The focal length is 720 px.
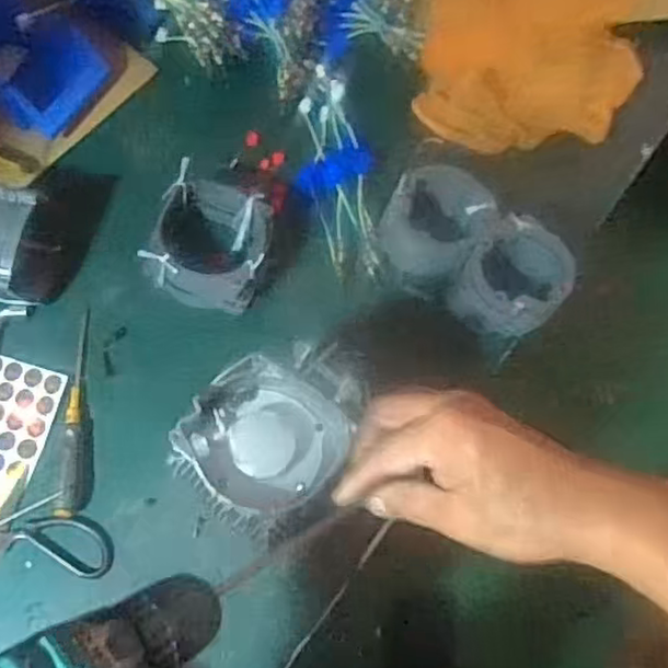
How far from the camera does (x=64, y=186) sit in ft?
2.63

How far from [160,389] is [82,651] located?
48.6 cm

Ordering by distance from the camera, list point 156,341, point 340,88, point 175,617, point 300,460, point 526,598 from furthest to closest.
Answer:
point 526,598 > point 340,88 > point 156,341 > point 300,460 > point 175,617

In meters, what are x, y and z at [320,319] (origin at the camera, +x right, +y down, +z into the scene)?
(-0.020, -0.015, 0.802)

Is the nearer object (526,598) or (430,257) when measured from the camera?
(430,257)

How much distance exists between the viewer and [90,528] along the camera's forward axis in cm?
69.0

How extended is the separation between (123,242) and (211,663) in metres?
0.46

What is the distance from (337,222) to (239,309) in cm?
15.3

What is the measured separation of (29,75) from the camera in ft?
2.70

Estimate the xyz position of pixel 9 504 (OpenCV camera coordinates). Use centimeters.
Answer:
(-33.7, 17.7, 69.8)

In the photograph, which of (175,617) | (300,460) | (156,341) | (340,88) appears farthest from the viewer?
(340,88)

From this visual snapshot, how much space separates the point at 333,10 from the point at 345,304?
0.37 meters

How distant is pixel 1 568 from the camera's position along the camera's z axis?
67.8cm

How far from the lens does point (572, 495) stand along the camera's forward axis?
1.205 feet

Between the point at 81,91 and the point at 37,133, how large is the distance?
2.91 inches

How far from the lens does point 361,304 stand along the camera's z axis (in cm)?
81.5

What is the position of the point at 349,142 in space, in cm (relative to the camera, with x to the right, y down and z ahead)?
(1.2, -22.2, 86.4)

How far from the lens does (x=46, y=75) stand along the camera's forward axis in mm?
828

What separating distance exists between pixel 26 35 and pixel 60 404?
0.45 metres

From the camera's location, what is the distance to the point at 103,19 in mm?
848

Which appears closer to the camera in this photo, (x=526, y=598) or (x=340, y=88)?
(x=340, y=88)

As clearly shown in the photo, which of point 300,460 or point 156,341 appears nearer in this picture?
point 300,460

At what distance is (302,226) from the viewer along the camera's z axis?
0.84 m
